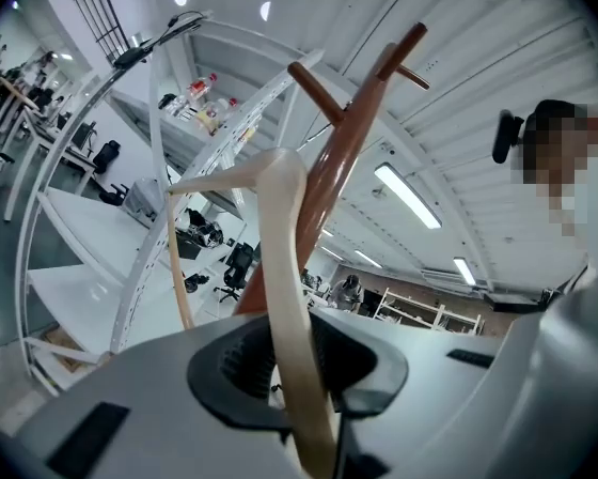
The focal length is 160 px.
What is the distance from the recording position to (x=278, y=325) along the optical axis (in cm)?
8.6

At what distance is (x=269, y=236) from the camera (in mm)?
99

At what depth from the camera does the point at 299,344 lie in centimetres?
8.1

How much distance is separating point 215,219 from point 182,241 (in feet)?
5.270

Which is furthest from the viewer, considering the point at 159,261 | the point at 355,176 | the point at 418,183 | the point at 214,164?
the point at 355,176

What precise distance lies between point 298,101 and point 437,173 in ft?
5.891

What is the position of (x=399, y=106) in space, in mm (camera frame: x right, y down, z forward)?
(929, -1206, 1062)

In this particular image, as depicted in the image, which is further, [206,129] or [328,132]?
[328,132]

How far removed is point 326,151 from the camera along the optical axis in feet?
0.416

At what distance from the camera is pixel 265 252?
97 mm

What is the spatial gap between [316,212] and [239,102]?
3.167ft

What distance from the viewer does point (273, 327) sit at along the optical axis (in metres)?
0.085

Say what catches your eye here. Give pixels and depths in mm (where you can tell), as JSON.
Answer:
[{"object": "pale wooden clothes hanger", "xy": [280, 240]}, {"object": "coat rack", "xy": [337, 165], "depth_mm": 123}]

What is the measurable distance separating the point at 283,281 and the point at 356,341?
0.050 metres

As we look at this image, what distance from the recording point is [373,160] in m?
1.903

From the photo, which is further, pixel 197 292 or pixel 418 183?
pixel 418 183

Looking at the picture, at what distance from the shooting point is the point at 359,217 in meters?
3.434

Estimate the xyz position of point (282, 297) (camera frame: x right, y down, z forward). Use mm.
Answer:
(-10, 34, 91)
